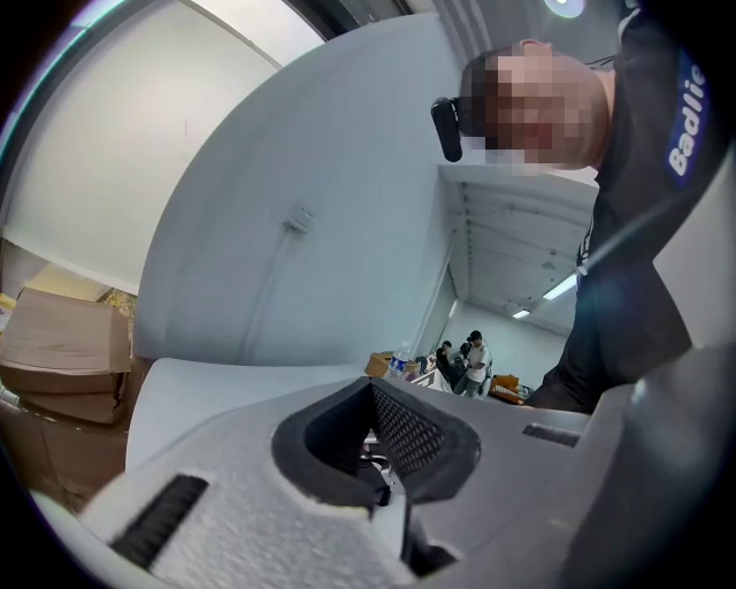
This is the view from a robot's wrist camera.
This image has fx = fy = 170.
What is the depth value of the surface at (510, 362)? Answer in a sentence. The camera sees the surface at (510, 362) at a depth of 3.95 m.
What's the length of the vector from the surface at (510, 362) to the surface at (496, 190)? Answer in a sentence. The distance of the surface at (510, 362) from the surface at (496, 190) is about 4.76 m.
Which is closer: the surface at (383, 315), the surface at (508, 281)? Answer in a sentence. In this photo, of the surface at (383, 315) and the surface at (508, 281), the one closer to the camera is the surface at (383, 315).
